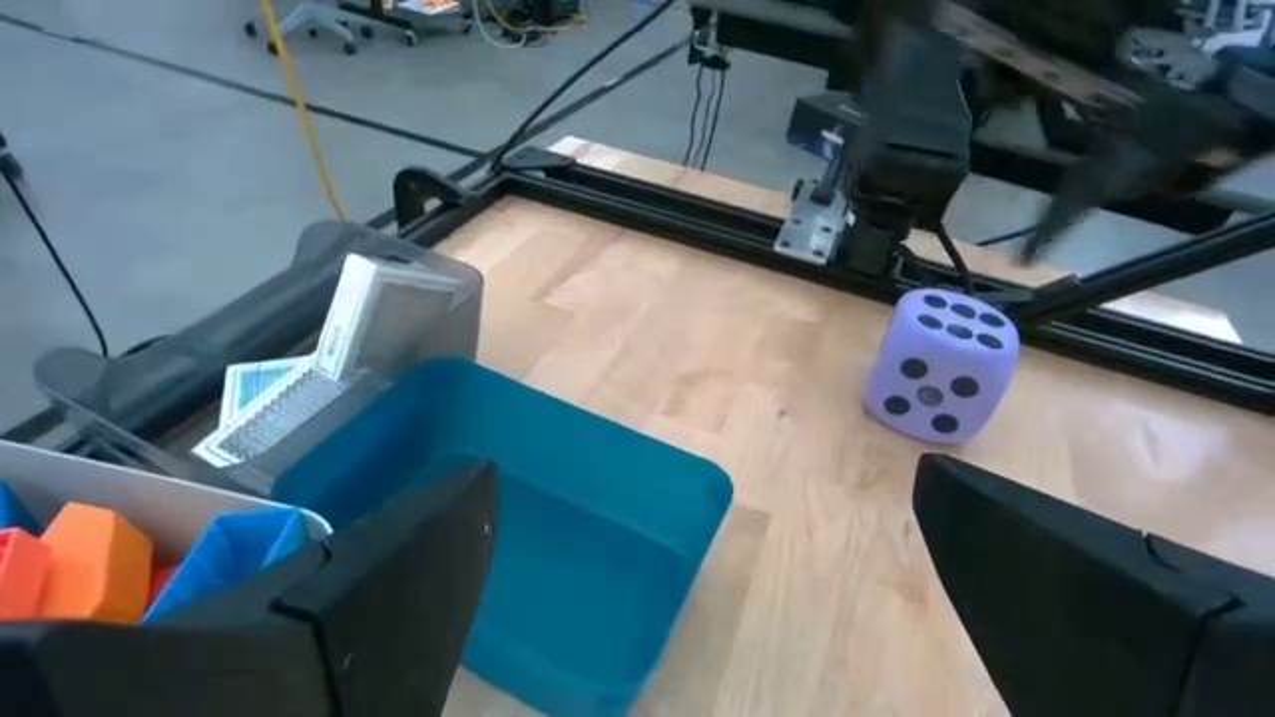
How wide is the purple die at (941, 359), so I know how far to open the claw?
8.2 centimetres

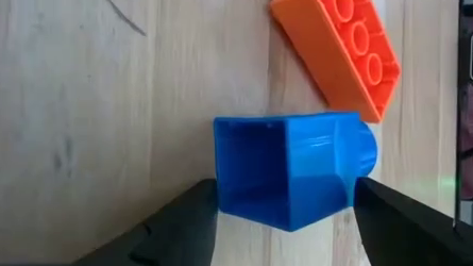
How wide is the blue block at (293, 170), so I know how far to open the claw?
3.1 centimetres

